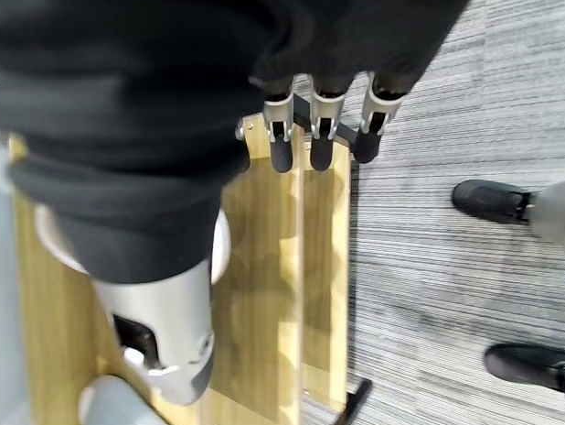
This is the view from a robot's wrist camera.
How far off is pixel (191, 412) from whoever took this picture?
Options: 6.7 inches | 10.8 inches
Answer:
10.8 inches
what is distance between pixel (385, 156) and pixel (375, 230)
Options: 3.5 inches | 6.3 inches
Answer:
6.3 inches
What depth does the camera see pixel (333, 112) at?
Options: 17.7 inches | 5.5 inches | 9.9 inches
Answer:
5.5 inches
